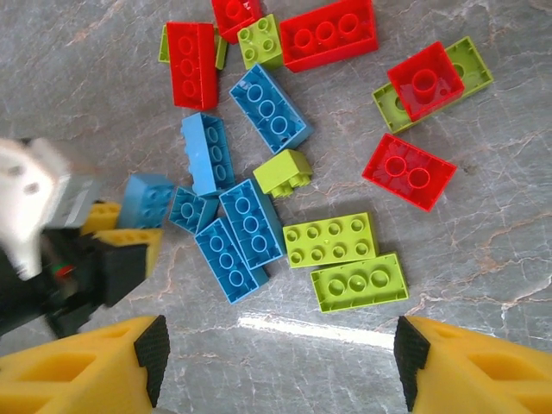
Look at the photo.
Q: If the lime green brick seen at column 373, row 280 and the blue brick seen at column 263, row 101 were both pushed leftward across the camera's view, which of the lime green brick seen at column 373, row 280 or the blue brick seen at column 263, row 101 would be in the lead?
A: The blue brick.
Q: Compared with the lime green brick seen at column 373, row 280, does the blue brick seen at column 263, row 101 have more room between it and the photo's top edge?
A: No.
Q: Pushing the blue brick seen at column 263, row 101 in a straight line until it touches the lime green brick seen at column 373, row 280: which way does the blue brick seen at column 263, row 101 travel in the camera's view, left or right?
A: Right.
